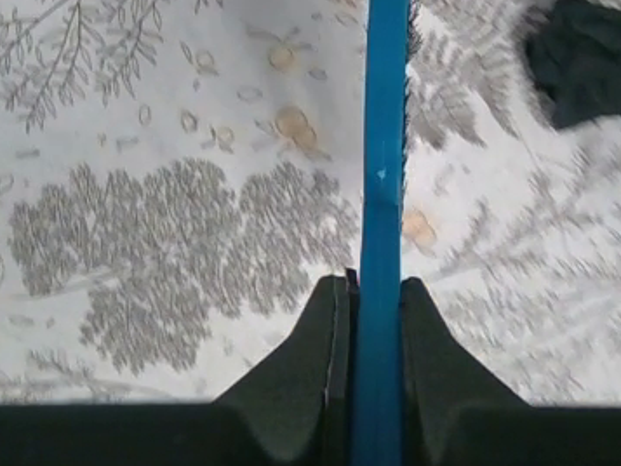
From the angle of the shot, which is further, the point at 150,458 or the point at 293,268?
the point at 293,268

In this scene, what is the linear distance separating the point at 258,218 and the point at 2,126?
97mm

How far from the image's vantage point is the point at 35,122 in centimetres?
28.0

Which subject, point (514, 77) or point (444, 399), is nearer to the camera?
point (444, 399)

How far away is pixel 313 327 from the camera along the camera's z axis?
0.365 feet

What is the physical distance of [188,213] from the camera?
290mm

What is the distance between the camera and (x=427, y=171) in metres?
0.278

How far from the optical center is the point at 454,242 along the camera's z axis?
0.949 ft

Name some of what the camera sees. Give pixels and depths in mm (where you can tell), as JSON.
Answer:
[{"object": "table", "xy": [87, 166], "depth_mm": 285}, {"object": "blue brush", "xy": [387, 96]}]

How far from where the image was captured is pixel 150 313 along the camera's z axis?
0.307 metres

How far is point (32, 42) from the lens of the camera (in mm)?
269

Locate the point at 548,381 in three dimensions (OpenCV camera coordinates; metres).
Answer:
(0.101, 0.063, 0.311)

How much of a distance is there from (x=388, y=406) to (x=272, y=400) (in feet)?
0.062

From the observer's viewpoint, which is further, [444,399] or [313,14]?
[313,14]

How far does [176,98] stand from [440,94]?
0.095 m

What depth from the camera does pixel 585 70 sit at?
0.254m

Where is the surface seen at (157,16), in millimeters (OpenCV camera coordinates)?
(-52, -75, 263)

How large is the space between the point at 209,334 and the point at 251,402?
230 millimetres
